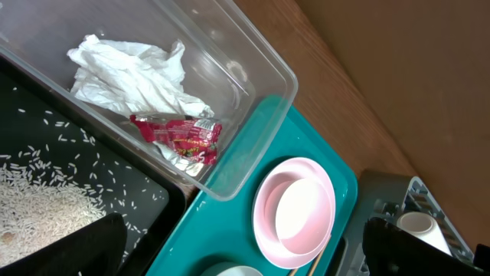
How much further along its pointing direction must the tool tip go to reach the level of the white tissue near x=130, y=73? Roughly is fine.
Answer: 20 centimetres
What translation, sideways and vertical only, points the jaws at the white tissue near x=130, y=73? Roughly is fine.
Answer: 13 centimetres to the left and 2 centimetres up
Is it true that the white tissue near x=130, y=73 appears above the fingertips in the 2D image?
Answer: yes
